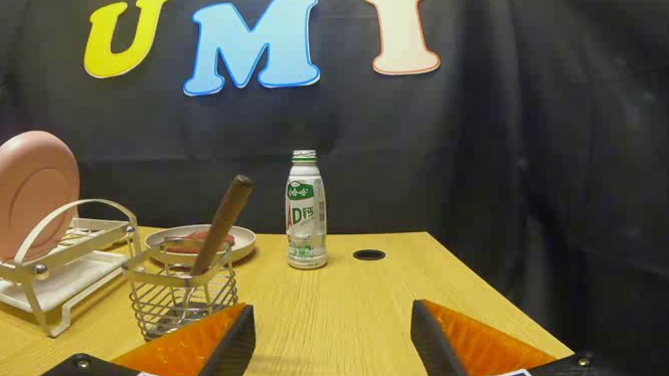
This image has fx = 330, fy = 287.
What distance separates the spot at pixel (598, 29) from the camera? 44.5 centimeters
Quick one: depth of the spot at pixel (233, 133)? 73.5 centimeters
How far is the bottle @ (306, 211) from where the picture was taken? 46.4 centimeters
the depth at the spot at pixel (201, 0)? 72.1 centimeters
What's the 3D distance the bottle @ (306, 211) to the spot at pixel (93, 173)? 69.4 centimeters
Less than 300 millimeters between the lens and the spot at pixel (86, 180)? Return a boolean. False
